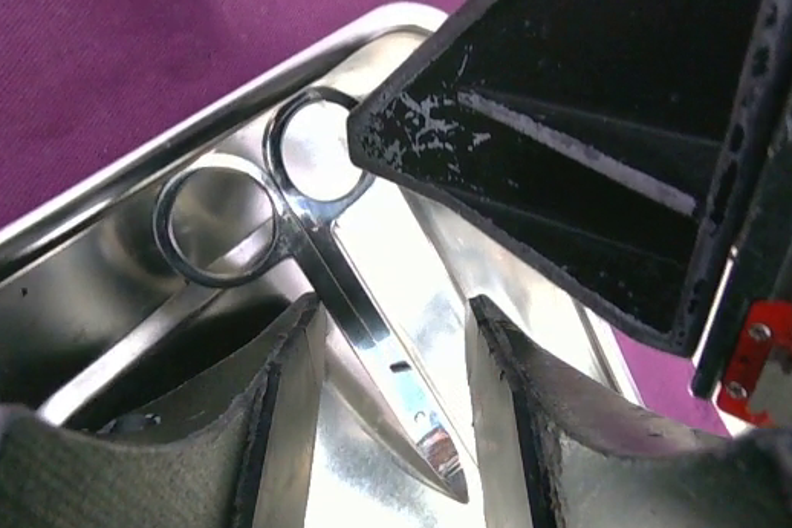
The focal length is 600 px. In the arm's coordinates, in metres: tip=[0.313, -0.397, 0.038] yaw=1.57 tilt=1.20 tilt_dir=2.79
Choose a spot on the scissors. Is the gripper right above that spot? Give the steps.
Scissors: pixel (303, 239)
Where the gripper would land: (353, 313)
Offset right in the image: about -0.018 m
Offset up in the image: about 0.018 m
Image right, in the arm's axes = (cos(yaw), sin(yaw)) = (cos(1.57), sin(1.57)) = (0.001, 1.000)
Image up, in the arm's axes = (-sin(yaw), cos(yaw)) = (-1.000, 0.001)
Move = offset right * image right + offset up * image up = -0.018 * (0.001, 1.000) + 0.018 * (-1.000, 0.001) = (-0.018, -0.018) m
Goal = tip + move = (0.313, -0.397) + (-0.018, -0.018) = (0.295, -0.415) m
Length of the move = sqrt((-0.018)^2 + (-0.018)^2) = 0.025 m
Lined up (within 0.02 m)? 0.025 >= 0.02, so no
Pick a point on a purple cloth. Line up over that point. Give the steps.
Purple cloth: pixel (80, 3)
Where the gripper would land: (353, 313)
Offset right in the image: about -0.075 m
Offset up in the image: about 0.061 m
Image right, in the arm's axes = (cos(yaw), sin(yaw)) = (cos(1.57), sin(1.57)) = (0.001, 1.000)
Image up, in the arm's axes = (-sin(yaw), cos(yaw)) = (-1.000, 0.001)
Move = offset right * image right + offset up * image up = -0.075 * (0.001, 1.000) + 0.061 * (-1.000, 0.001) = (-0.061, -0.075) m
Goal = tip + move = (0.313, -0.397) + (-0.061, -0.075) = (0.252, -0.472) m
Length of the move = sqrt((-0.061)^2 + (-0.075)^2) = 0.097 m
Lined up to begin with (within 0.02 m)? 0.097 >= 0.02, so no
